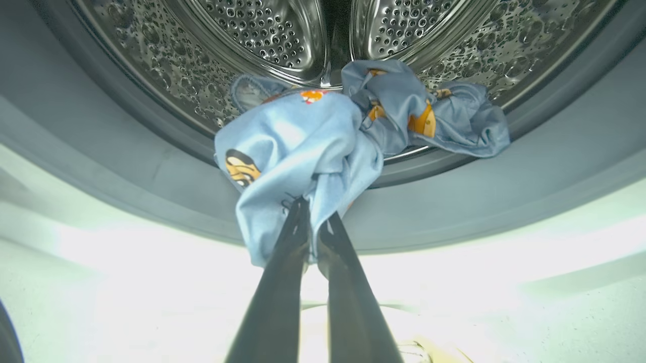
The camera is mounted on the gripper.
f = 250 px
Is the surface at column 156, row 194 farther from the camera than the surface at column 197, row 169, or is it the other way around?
The surface at column 197, row 169
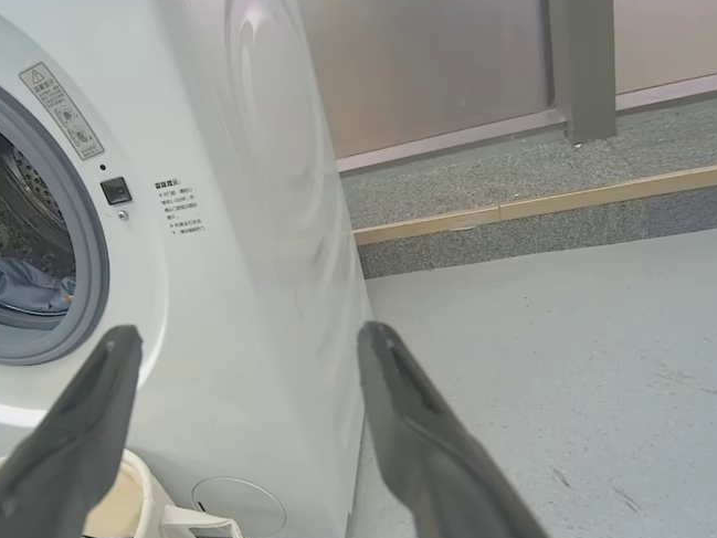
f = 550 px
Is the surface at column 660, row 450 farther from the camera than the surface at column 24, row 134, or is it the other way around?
The surface at column 660, row 450
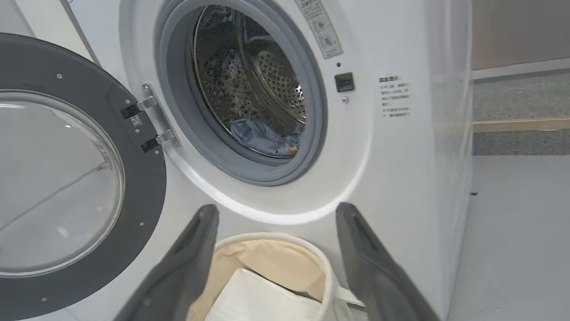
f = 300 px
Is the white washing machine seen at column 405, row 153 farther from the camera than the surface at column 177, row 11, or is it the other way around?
The surface at column 177, row 11
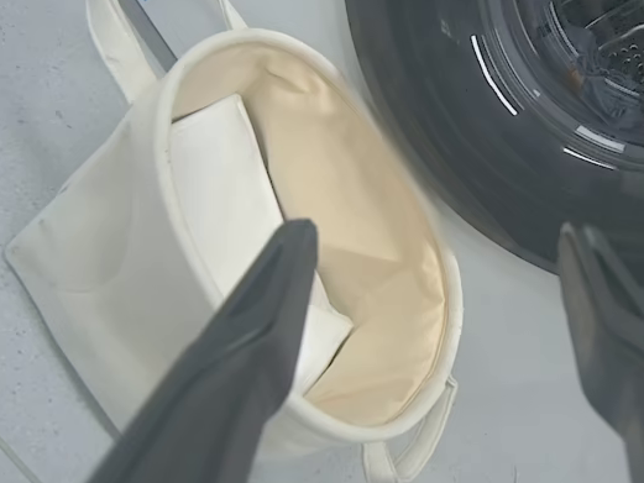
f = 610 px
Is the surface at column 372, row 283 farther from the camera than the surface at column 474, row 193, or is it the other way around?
The surface at column 372, row 283
